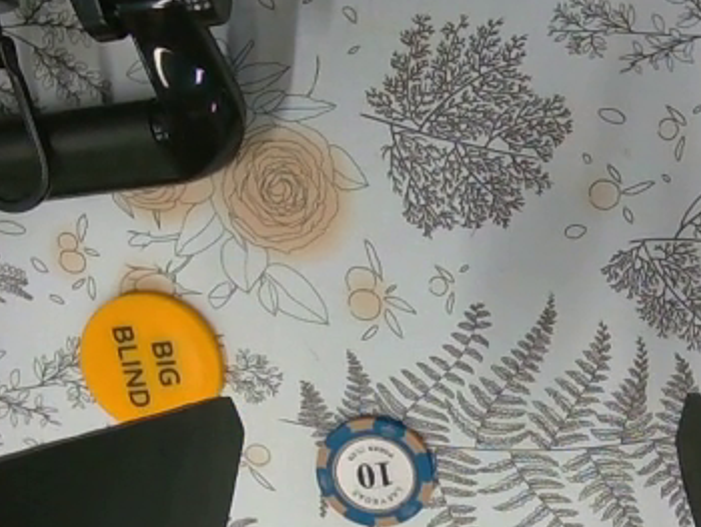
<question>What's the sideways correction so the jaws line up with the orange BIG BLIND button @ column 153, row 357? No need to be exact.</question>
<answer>Looks like 10 centimetres to the left.</answer>
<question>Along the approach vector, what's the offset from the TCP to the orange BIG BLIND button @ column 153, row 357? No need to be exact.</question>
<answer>Close to 8 centimetres.</answer>
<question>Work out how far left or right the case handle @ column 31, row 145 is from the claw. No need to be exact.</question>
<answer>12 centimetres to the left to line up with the case handle @ column 31, row 145.</answer>
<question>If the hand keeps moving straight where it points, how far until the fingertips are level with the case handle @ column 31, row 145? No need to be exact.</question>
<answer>Looks like 10 centimetres.</answer>
